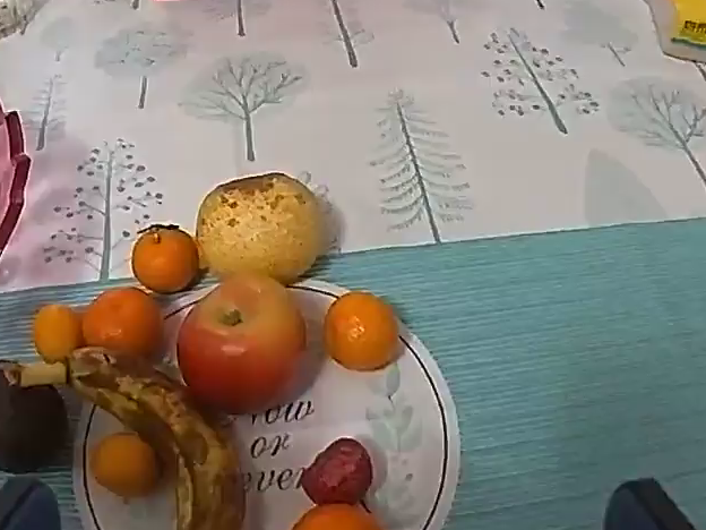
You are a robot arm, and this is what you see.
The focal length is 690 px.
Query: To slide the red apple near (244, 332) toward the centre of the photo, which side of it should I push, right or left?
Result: left
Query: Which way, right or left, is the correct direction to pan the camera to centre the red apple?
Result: left
